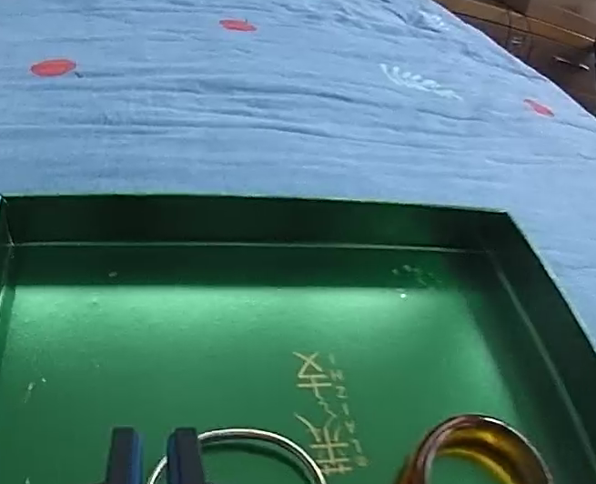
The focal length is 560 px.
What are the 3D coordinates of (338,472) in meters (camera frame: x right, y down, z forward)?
(0.019, 0.091, 0.212)

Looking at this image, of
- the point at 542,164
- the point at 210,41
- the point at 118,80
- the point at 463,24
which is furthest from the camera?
the point at 463,24

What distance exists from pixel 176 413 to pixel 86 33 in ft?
1.561

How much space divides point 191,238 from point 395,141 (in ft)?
0.781

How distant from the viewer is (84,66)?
1.529 ft

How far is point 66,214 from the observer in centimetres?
26.7

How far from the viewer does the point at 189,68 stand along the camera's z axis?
50.0 centimetres

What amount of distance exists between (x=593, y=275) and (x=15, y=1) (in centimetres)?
71.5

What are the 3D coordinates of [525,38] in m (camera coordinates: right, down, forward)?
(0.735, -0.625, 1.560)

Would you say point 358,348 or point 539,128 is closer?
point 358,348

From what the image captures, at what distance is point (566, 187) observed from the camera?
1.597 feet

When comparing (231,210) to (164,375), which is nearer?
(164,375)

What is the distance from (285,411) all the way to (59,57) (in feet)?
1.351

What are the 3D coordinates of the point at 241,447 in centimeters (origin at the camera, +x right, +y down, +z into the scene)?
(-2.0, 8.1, 21.1)

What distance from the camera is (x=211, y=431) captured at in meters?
0.209

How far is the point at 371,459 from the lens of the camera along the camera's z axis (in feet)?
0.723

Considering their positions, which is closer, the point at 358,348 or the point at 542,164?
the point at 358,348

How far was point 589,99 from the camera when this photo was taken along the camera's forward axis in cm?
177.8

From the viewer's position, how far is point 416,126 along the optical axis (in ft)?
1.659

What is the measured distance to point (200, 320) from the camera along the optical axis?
0.259 m

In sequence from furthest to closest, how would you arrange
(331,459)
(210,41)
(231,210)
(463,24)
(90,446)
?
(463,24), (210,41), (231,210), (331,459), (90,446)

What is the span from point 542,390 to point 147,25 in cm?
53.7

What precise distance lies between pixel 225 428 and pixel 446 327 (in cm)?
13.9
